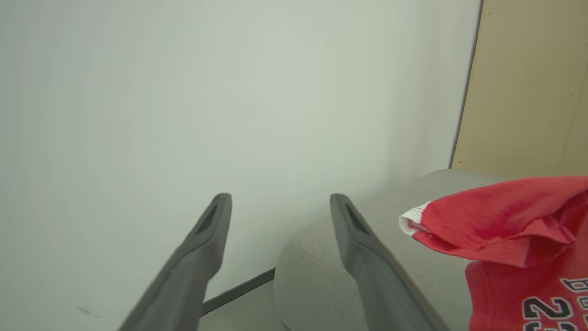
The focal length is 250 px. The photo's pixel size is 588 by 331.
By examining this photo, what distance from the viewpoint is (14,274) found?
1.503 ft

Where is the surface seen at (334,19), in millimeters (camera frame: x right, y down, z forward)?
(134, -482, 858)

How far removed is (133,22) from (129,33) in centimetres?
2.5

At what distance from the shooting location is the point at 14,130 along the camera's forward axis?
1.438ft

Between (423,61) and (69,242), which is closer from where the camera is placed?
(69,242)

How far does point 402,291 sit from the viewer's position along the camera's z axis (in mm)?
60

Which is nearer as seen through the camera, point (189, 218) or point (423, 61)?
point (189, 218)

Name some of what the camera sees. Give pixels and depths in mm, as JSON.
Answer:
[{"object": "tan panel", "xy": [537, 80], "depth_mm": 1241}, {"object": "jersey", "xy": [511, 228], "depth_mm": 209}]

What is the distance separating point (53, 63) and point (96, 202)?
294 millimetres

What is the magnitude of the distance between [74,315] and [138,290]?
146mm

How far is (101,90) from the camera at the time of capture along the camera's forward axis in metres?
0.517

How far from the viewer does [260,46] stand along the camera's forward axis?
28.20 inches

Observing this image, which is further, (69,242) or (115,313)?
(115,313)

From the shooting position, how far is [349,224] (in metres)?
0.084

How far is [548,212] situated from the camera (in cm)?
19.9

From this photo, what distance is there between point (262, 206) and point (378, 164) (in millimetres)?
649

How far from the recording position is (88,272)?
548 millimetres

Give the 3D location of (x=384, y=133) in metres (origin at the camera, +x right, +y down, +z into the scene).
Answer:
(0.423, -0.146, 1.191)
